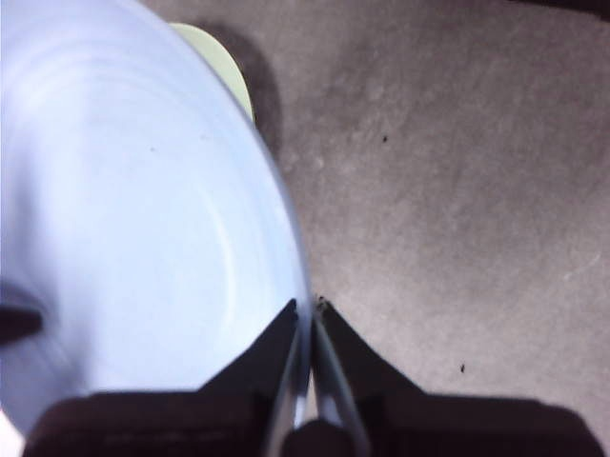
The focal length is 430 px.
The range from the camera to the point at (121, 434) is 53 mm.
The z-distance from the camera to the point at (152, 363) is 181 mm.
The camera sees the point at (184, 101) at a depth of 141 mm.
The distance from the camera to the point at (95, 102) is 161 mm.
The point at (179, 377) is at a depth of 176 mm.
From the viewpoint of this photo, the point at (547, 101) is 262 mm away.
